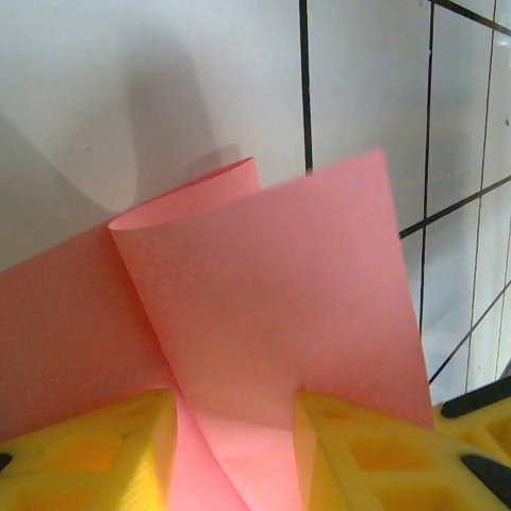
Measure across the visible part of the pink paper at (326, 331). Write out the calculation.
Physical size ≈ 5.3 cm
Opposite edges: (170, 365), (412, 314)
Size in the image = sqrt((412 - 170)^2 + (365 - 314)^2) = 247 px
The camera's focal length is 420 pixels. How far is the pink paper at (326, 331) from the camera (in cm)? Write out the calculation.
Distance from the camera = focal length * physical size / size in the image = 420 * 5.3 / 247 = 9.0 cm
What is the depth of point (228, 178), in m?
0.105
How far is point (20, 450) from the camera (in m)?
0.066
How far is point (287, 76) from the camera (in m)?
0.118
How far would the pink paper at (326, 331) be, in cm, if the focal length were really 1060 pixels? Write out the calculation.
Distance from the camera = focal length * physical size / size in the image = 1060 * 5.3 / 247 = 22.7 cm
